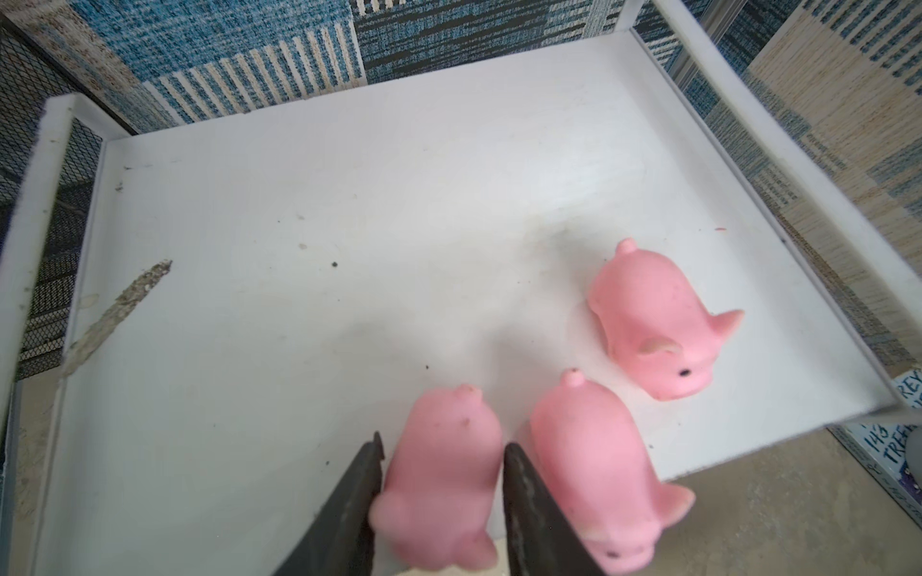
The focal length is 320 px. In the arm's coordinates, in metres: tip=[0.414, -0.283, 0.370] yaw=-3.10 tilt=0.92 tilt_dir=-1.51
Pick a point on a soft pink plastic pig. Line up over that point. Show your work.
Soft pink plastic pig: at (430, 509)
Spot straight below the gripper: (440, 464)
Error right in the image ≈ -0.001 m
Error up in the image ≈ -0.008 m
Image right, in the arm's axes = (cos(yaw), sin(yaw)) = (cos(-3.10), sin(-3.10)) = (-0.999, -0.042)
Image up, in the arm's axes = (-sin(yaw), cos(yaw)) = (0.042, -0.999)
Move = error right · image right + error up · image up = -0.001 · (-0.999, -0.042) + (-0.008) · (0.042, -0.999) = (0.001, 0.008) m
Goal = tip + move = (0.414, -0.283) + (0.001, 0.008) = (0.415, -0.275) m
Length of the move = √(0.001² + 0.008²) = 0.008 m
Lined up already (within 0.02 m)? 0.008 < 0.02, so yes
